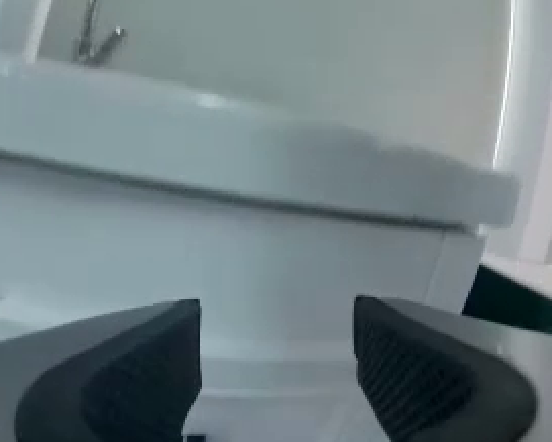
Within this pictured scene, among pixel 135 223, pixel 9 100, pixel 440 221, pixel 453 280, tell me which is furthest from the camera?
pixel 453 280

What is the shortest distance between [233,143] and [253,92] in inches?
26.15

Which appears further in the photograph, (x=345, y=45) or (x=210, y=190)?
(x=345, y=45)

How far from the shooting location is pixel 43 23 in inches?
22.10

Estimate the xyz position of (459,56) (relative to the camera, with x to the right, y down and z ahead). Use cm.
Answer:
(62.6, -53.5, 83.9)

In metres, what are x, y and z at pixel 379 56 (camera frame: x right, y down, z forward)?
(0.307, -0.474, 0.781)

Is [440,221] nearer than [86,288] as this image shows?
No

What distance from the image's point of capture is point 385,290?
0.699ft

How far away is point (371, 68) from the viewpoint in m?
0.788

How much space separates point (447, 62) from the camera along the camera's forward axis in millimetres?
835

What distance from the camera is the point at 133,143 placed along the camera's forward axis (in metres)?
0.134

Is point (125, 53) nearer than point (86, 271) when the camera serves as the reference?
No

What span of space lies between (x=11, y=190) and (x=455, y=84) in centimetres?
112.9

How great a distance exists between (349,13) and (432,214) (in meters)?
0.790

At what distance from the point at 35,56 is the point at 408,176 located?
878mm

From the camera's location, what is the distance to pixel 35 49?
576 millimetres

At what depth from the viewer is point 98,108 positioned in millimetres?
125

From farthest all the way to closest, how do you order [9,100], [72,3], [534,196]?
[534,196], [72,3], [9,100]

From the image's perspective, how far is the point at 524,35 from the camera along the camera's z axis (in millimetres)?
837

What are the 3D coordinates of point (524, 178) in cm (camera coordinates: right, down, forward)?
(90.0, -11.8, 92.5)

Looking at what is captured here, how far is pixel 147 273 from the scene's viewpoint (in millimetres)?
172

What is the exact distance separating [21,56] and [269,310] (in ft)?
2.692

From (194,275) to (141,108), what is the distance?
0.319ft
